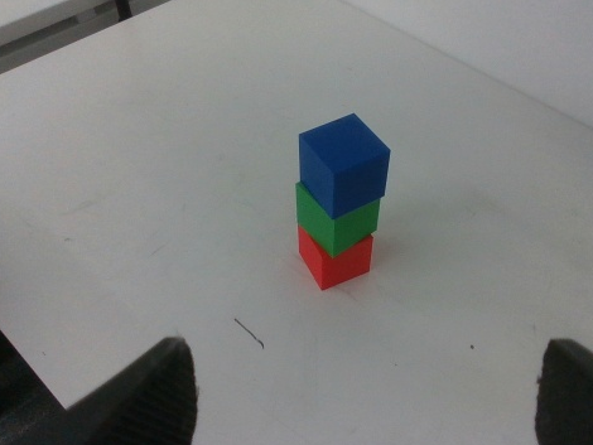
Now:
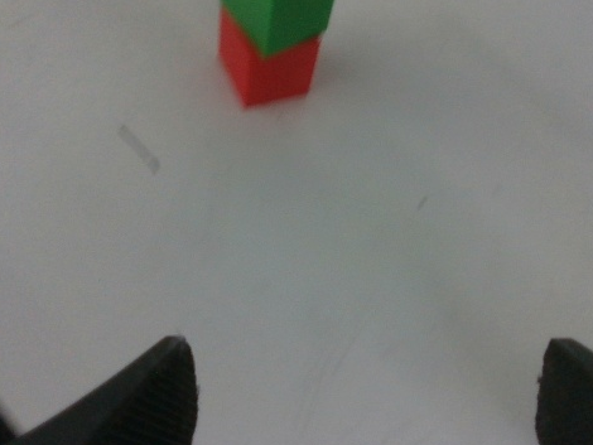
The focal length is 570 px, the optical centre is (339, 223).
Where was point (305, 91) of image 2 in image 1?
[367, 271]
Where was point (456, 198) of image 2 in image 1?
[503, 343]
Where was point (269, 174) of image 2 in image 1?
[346, 342]
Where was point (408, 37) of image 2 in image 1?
[446, 210]
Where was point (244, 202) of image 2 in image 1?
[329, 368]
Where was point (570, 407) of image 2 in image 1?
on the gripper
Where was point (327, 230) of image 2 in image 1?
[397, 384]
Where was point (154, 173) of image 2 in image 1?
[259, 353]
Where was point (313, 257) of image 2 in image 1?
[388, 409]
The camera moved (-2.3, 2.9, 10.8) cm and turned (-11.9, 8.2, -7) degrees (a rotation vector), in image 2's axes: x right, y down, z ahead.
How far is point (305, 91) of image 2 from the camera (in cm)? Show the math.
Match in image 1: (367, 271)
Lens distortion: small
Without the rotation = (367, 271) rotated by (11.9, -8.2, 7) degrees = (286, 150)
Shift in y = 150 - 91 = 59 px
Pixels from centre = 150 - 223 = -73 px
Depth = (focal length * move down - pixels from centre * move ahead) / shift = (570 * 2.9 - (-73) * 10.8) / 59 = (1653 - (-788.4)) / 59 = 2441.4 / 59 = 41.4 cm
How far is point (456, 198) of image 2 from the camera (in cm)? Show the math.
Match in image 1: (503, 343)
Lens distortion: small
Without the rotation = (503, 343) rotated by (11.9, -8.2, 7) degrees = (407, 234)
Shift in x = 407 - 456 = -49 px
Pixels from centre = 407 - 339 = 68 px
Depth = (focal length * move right - pixels from centre * move ahead) / shift = (570 * (-2.3) - 68 * 10.8) / (-49) = (-1311 - 734.4) / (-49) = -2045.4 / (-49) = 41.7 cm
